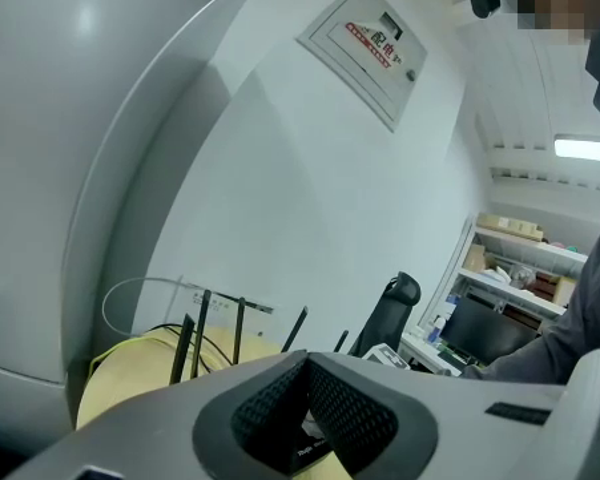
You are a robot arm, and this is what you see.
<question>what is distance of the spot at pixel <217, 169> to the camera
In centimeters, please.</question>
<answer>It's 49.7 cm away.</answer>
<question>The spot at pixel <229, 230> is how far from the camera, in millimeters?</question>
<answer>Estimated at 548 mm.</answer>
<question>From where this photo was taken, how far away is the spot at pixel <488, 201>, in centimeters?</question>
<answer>Maybe 186.3 cm.</answer>
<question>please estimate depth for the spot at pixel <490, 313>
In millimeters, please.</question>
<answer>It's about 1075 mm away.</answer>
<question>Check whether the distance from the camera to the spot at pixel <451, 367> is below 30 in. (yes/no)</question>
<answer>no</answer>
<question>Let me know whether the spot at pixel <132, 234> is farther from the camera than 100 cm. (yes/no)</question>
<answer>no</answer>
